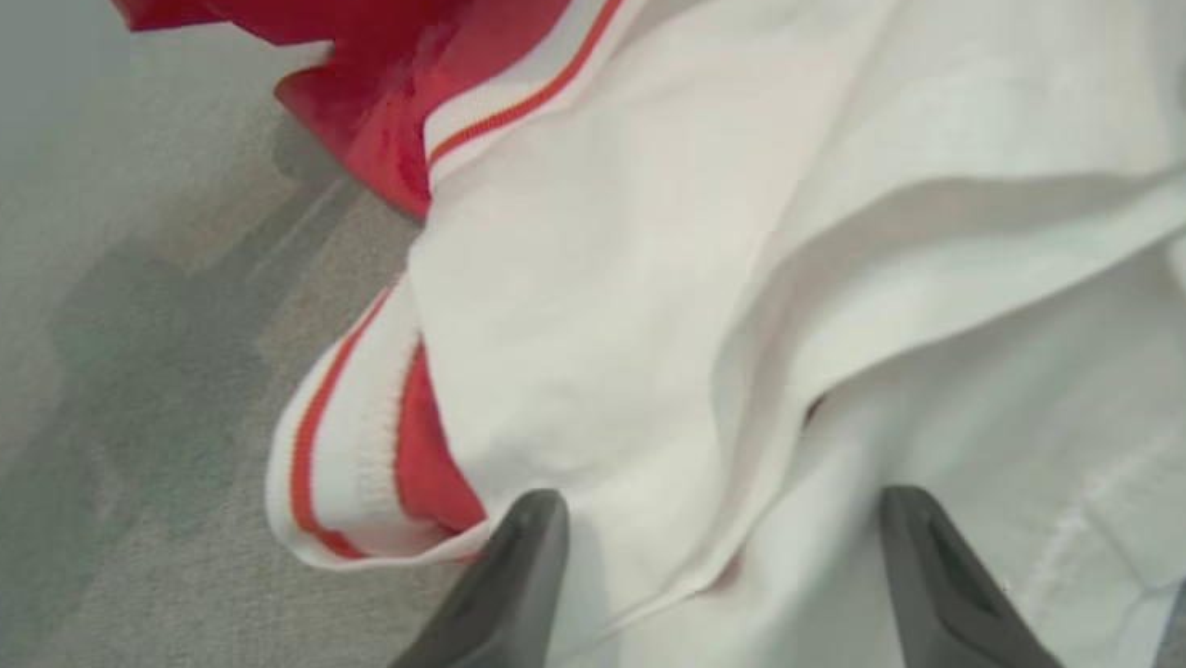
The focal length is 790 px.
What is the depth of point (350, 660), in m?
0.159
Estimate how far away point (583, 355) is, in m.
0.109
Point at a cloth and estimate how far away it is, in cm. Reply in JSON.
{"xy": [869, 235], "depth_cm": 9.1}
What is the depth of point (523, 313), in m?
0.114
